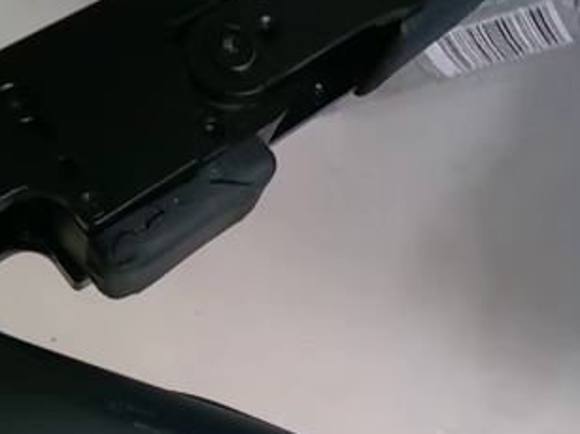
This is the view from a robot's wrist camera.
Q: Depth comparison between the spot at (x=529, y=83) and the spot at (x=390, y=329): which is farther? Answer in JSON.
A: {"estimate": "spot at (x=390, y=329)"}
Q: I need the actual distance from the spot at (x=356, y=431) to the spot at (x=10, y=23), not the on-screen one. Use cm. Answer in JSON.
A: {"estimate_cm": 21.8}
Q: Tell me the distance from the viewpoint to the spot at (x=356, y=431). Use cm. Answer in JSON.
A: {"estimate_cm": 33.0}
